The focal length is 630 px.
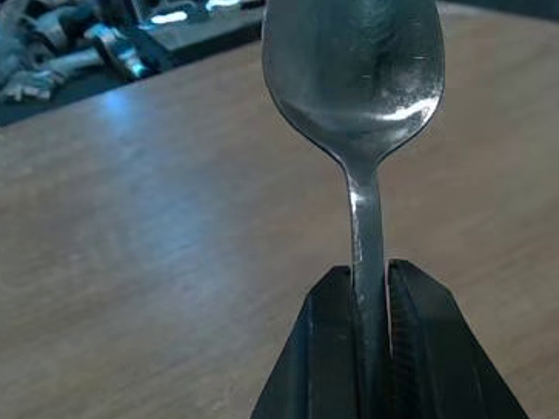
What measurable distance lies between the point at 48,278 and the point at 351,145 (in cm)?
24.8

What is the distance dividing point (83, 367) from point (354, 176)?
0.17m

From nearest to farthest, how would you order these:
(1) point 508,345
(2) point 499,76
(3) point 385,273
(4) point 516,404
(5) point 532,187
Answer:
1. (4) point 516,404
2. (3) point 385,273
3. (1) point 508,345
4. (5) point 532,187
5. (2) point 499,76

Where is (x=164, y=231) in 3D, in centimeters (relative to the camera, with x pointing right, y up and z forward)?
(-6.3, -1.2, 34.1)

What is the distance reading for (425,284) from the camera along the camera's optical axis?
0.10 metres

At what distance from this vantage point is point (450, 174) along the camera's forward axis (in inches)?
12.57

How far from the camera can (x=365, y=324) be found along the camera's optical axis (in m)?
0.09

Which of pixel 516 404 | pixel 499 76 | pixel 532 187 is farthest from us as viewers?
pixel 499 76

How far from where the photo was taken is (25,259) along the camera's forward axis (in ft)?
1.16

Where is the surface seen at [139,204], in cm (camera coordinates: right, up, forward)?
(-8.5, 0.3, 38.0)

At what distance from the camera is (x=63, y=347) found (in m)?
0.27

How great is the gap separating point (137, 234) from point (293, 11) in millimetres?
233

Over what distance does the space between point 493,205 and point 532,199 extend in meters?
0.02

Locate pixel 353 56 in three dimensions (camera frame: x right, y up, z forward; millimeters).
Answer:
(15, 32, 130)

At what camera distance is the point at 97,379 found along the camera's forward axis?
24.4 centimetres

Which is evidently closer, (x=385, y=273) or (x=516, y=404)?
(x=516, y=404)

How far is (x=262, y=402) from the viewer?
0.08 meters

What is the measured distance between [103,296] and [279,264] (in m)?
0.09

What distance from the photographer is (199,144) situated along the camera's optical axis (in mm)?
440

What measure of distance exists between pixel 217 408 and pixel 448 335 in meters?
0.15

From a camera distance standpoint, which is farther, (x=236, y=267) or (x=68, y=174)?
(x=68, y=174)

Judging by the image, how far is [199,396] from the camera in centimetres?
22.1

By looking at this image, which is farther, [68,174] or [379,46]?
[68,174]
